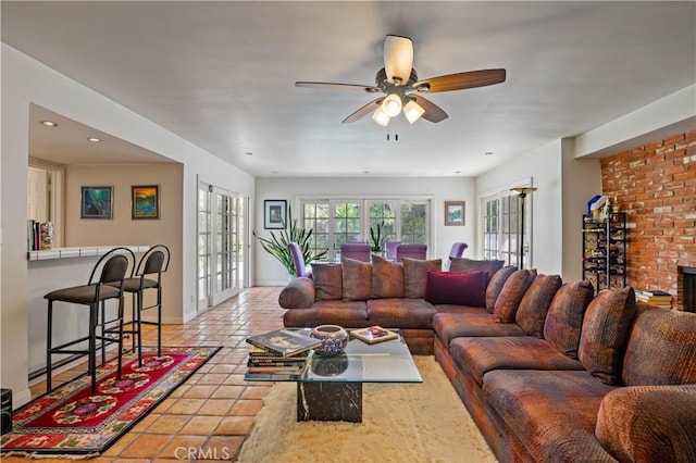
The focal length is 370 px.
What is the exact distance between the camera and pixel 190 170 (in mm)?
4859

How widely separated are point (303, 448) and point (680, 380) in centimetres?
172

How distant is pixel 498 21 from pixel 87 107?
312 cm

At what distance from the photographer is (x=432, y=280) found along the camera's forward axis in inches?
145

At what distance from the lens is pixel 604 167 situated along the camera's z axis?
14.5ft

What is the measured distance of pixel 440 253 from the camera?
7.89 m

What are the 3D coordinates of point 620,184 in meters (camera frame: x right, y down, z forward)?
(3.10, -0.54, 4.16)

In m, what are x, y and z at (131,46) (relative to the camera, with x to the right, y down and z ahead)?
(-1.34, -1.14, 2.25)

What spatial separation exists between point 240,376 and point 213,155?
12.2 ft

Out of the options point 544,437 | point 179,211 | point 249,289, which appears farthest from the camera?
point 249,289

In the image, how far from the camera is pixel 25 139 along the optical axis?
2465 mm

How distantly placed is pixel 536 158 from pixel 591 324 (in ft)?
12.4

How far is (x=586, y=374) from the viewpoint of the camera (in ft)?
6.15

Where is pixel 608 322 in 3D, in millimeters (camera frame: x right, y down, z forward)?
(1293, 451, 1812)

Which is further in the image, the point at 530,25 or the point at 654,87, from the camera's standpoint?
the point at 654,87

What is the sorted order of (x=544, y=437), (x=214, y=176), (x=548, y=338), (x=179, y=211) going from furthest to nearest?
(x=214, y=176)
(x=179, y=211)
(x=548, y=338)
(x=544, y=437)

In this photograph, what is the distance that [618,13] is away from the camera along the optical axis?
1.92 metres

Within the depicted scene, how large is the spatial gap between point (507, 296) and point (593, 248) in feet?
7.52

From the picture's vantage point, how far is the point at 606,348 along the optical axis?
179cm

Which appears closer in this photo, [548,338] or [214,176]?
[548,338]

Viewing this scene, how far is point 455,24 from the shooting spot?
6.64ft

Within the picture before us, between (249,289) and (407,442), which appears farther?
(249,289)

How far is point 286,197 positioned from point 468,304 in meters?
5.24
